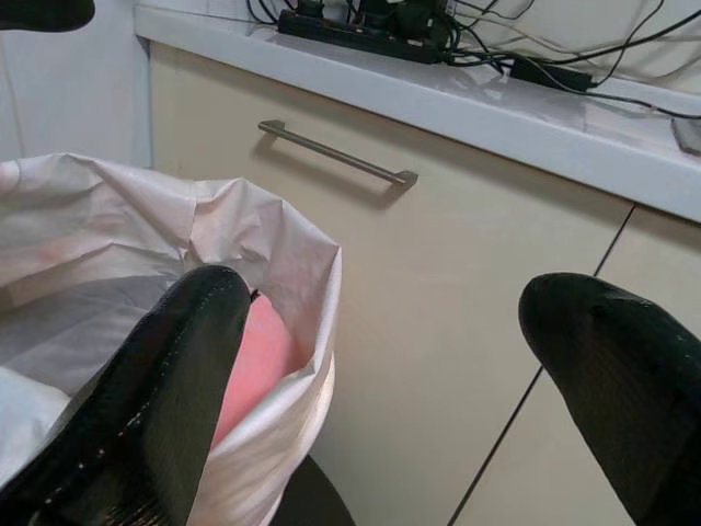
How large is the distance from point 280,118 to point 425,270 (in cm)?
23.2

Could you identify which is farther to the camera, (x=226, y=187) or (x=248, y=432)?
(x=226, y=187)

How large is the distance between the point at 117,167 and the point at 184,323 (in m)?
0.421

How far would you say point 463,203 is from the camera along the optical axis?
16.13 inches

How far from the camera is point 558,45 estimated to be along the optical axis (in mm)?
761

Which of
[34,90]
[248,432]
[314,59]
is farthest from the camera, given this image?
[34,90]

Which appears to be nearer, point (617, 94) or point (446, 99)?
point (446, 99)

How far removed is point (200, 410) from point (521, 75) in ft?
2.753

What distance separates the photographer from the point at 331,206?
496mm

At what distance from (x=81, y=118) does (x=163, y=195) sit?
0.703 feet

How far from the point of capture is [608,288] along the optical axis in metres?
0.082

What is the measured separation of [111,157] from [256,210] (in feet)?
0.910

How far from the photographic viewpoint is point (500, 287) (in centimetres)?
41.6

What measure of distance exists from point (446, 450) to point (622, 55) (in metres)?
0.675

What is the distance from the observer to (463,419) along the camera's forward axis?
48.8 centimetres

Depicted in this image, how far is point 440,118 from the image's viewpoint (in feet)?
1.270

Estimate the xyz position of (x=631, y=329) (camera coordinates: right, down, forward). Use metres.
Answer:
(0.045, 0.011, 0.071)

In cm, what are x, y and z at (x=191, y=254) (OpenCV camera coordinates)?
(-18.0, -0.3, 49.8)

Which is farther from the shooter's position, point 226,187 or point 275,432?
point 226,187

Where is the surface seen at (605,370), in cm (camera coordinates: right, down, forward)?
(4.3, 1.9, 7.5)

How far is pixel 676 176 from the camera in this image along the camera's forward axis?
311 mm

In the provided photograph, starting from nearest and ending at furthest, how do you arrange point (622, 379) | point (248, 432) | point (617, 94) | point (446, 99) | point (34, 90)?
point (622, 379)
point (248, 432)
point (446, 99)
point (34, 90)
point (617, 94)

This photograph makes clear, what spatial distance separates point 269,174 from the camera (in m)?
0.533
